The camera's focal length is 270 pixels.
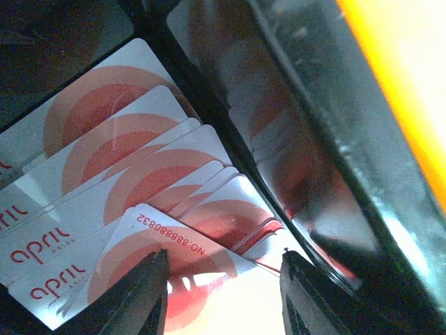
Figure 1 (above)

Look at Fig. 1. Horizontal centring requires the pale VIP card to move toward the right.
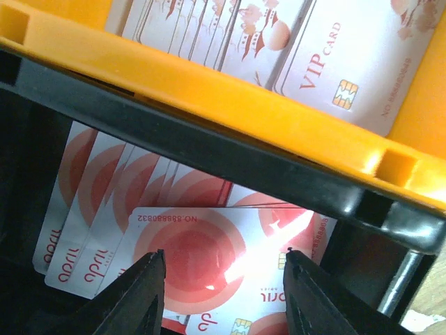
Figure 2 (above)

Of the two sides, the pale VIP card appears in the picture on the left.
